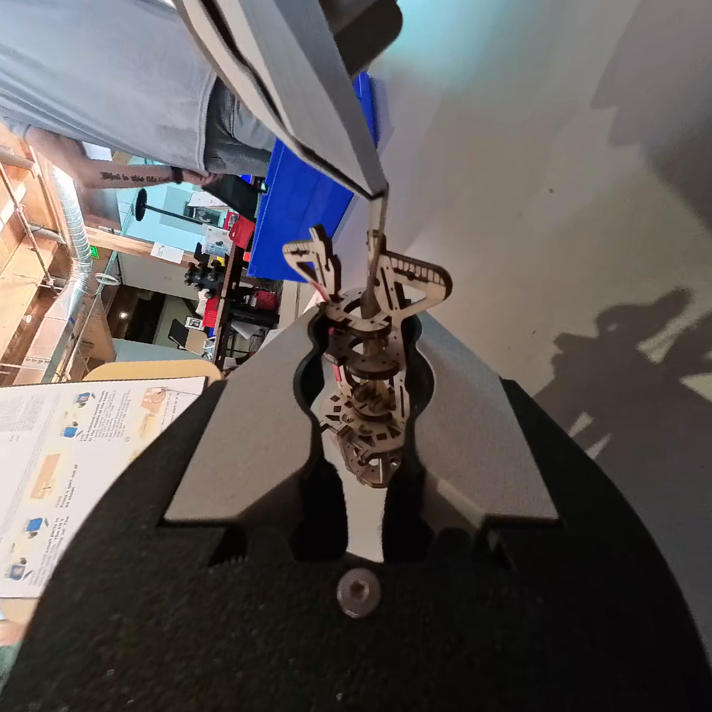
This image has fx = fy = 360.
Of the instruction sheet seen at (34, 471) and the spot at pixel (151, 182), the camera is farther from the spot at pixel (151, 182).
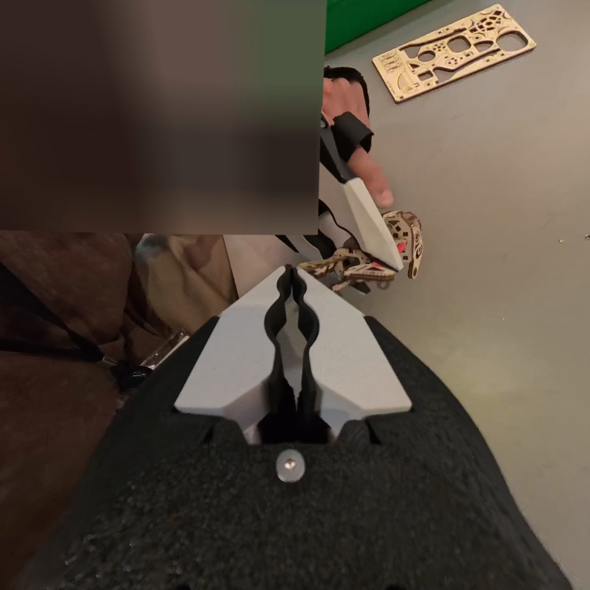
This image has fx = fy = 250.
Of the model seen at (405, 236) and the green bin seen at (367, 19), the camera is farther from the green bin.
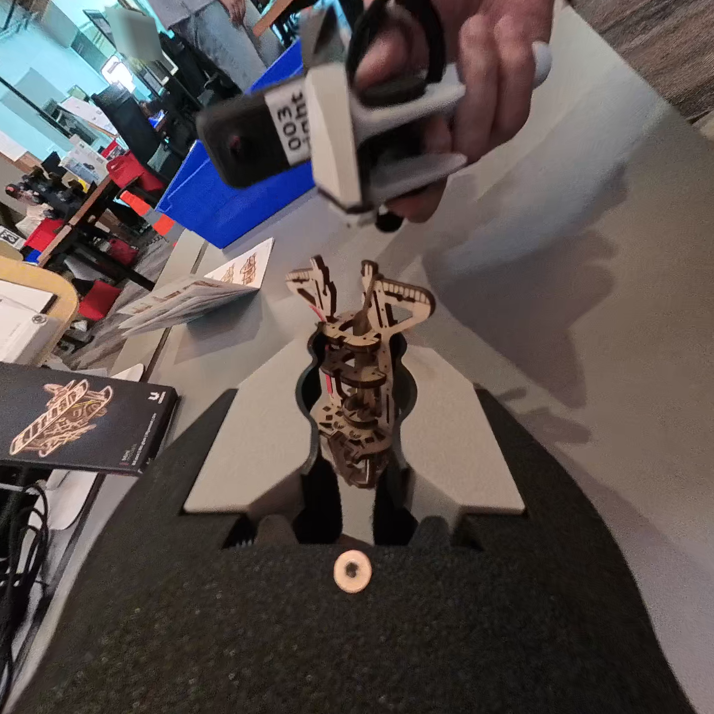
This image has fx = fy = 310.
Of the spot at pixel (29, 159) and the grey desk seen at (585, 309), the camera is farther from the spot at pixel (29, 159).
